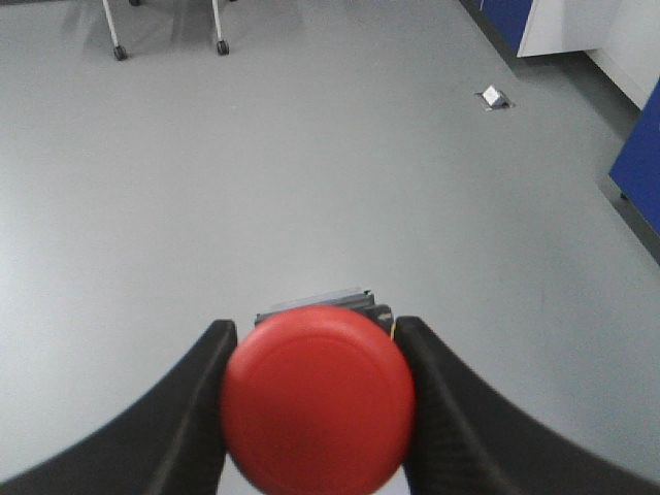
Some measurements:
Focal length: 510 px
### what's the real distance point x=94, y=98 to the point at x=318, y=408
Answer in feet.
My estimate is 7.0 feet.

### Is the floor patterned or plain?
Plain and smooth

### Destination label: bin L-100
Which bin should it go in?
Bin L-100

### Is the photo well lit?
Yes, the scene is evenly and brightly lit.

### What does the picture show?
A black gripper holds a rounded red object above a plain grey floor, with wheeled legs and blue furniture in the background.

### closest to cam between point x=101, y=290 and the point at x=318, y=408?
It's the point at x=318, y=408.

